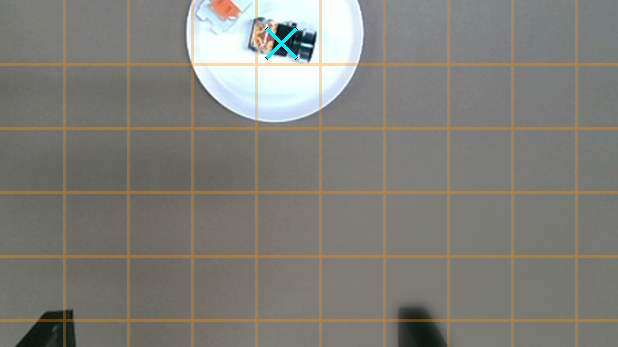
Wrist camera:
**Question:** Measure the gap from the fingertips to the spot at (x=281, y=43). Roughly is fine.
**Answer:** 0.42 m.

